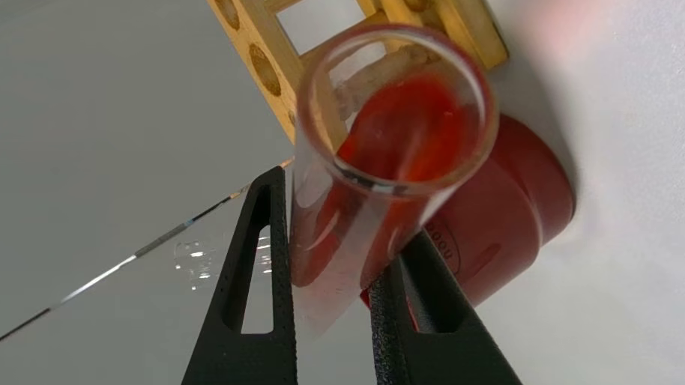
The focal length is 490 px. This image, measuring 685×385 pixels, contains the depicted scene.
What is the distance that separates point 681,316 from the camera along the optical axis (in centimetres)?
20.8

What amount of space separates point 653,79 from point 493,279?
0.091 m

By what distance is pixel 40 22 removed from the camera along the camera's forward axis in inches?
13.40

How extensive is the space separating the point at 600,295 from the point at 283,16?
0.948ft

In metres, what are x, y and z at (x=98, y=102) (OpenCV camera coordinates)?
(-0.188, -0.070, 0.353)

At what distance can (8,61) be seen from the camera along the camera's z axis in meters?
0.334

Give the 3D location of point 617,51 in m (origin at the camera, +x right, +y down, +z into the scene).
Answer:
(0.087, -0.045, 0.167)

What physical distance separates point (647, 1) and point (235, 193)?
296 millimetres

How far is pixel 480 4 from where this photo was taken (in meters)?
0.198

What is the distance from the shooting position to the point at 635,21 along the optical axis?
15.7cm

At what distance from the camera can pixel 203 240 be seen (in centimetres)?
37.8

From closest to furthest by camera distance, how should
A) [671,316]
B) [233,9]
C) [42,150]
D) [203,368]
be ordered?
[203,368]
[233,9]
[671,316]
[42,150]

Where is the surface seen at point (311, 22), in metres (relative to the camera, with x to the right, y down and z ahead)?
(-0.023, -0.121, 0.345)

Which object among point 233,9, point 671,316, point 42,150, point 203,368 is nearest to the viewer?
point 203,368

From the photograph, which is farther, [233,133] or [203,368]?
[233,133]

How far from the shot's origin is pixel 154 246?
36.8 cm

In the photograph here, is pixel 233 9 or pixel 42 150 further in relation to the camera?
pixel 42 150

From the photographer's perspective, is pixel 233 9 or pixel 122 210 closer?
pixel 233 9

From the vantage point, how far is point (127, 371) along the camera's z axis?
36.4 cm

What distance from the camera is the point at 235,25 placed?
0.192 metres

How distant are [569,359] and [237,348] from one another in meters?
0.280

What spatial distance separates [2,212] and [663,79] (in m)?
0.398

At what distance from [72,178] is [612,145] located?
34.4cm
